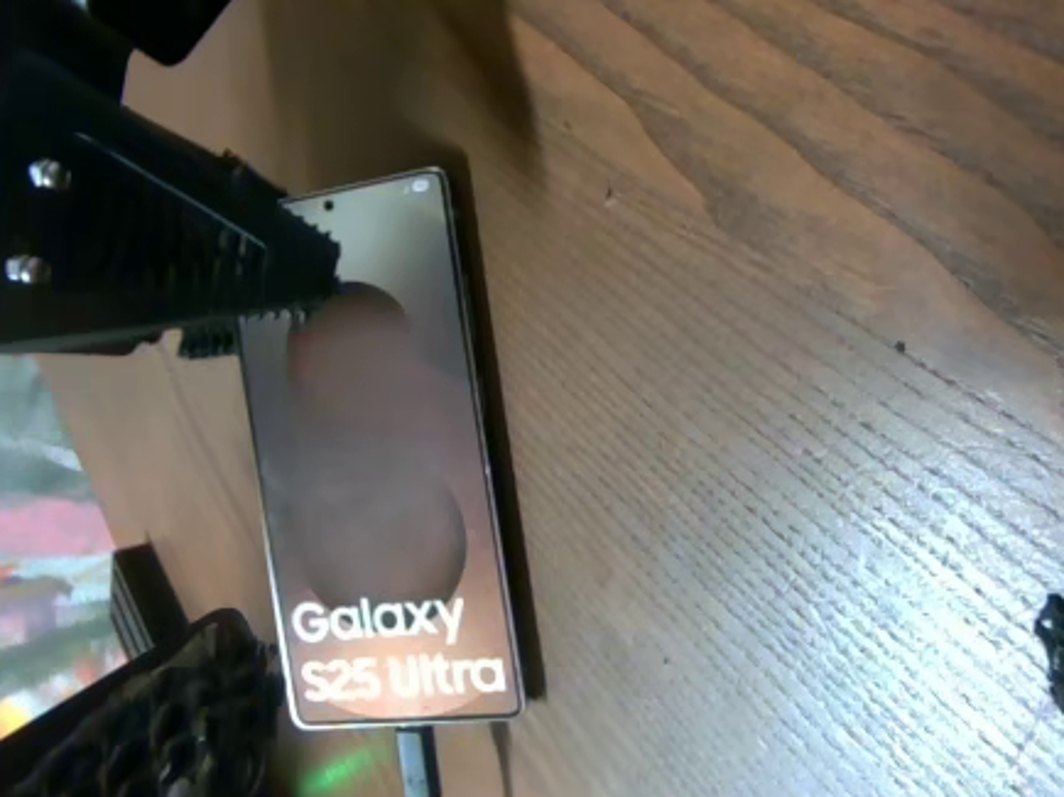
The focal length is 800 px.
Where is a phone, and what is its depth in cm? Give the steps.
Pixel: (359, 373)
Endpoints: (336, 189), (409, 721)
Span in the image = sqrt((409 - 336)^2 + (721 - 189)^2) = 537 px
Real span: about 16.3 cm
Distance from the camera = focal length * real span / span in the image = 800 * 16.3 / 537 = 24.3 cm
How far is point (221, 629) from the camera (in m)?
0.089
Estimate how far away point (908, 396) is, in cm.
14.6
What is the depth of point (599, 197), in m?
0.195
